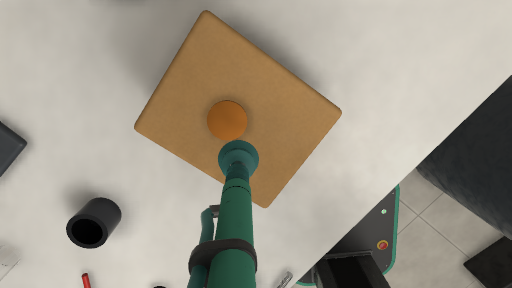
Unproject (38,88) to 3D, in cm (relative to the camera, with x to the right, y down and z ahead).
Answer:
(-37.0, -9.4, 48.8)

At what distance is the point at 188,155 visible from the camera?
388 mm

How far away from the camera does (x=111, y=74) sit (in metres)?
0.486

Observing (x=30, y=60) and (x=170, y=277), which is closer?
(x=30, y=60)

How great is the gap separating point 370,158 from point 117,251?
54.5 centimetres

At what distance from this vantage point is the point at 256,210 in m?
0.577

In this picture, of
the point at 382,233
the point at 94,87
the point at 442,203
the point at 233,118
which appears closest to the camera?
the point at 233,118

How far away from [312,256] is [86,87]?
54.7cm

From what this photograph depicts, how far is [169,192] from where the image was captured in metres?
0.558

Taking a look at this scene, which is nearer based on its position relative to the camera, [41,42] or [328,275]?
[41,42]

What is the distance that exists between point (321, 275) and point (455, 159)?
679 mm

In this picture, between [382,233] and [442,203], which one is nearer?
[382,233]

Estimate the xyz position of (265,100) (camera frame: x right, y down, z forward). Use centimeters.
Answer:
(1.2, -5.6, 36.9)

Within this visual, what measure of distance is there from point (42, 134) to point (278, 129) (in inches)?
17.00

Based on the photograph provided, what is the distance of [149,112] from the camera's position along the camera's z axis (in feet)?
1.207

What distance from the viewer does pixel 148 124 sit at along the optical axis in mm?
373

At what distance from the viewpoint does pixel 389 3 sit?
0.468 metres

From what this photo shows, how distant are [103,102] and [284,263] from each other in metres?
0.480

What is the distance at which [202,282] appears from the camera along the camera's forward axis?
0.355 ft

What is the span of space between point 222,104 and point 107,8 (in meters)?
0.270

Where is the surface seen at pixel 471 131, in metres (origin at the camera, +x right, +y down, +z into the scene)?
(0.769, -0.045, 1.025)

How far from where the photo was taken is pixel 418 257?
5.237 feet

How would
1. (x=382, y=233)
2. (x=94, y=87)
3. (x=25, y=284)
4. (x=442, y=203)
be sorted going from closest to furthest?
1. (x=94, y=87)
2. (x=25, y=284)
3. (x=382, y=233)
4. (x=442, y=203)
